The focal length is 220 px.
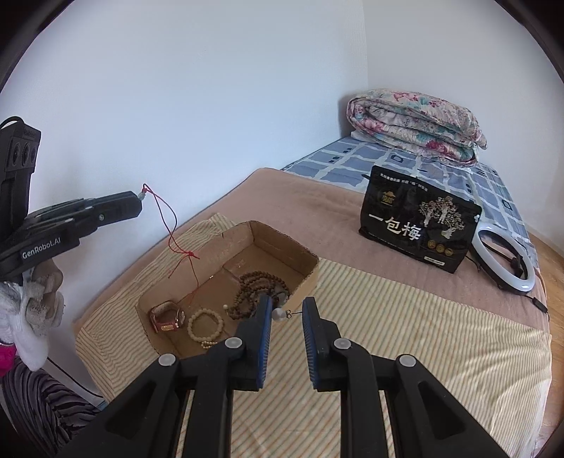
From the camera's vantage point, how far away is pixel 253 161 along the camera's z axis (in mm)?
663

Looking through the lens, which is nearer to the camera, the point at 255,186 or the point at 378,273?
the point at 378,273

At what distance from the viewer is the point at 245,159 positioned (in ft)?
2.084

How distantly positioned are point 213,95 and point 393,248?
567mm

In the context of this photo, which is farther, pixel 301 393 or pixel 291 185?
pixel 291 185

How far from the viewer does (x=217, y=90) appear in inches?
17.39

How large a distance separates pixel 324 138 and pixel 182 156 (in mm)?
732

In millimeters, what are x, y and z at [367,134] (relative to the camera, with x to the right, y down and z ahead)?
(441, -578, 969)

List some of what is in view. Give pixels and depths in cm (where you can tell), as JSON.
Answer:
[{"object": "dark bead necklace", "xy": [257, 284]}, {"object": "ring light", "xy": [504, 261]}, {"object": "red watch", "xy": [165, 317], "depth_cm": 30.2}, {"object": "small pearl earring", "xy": [281, 313]}, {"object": "black snack bag", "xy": [418, 228], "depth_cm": 35.8}, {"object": "box", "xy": [283, 246], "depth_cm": 37.5}]

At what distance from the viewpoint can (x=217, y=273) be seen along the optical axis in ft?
1.274

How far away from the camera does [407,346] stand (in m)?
0.258

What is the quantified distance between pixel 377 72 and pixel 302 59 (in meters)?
0.854

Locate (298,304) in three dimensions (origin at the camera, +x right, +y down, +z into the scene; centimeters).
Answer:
(2.4, 9.0, 32.3)

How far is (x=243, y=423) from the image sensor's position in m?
0.204

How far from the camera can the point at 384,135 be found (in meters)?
0.916

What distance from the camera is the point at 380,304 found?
0.319 m

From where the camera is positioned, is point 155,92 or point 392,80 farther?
point 392,80

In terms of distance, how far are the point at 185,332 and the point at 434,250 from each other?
18.32 inches
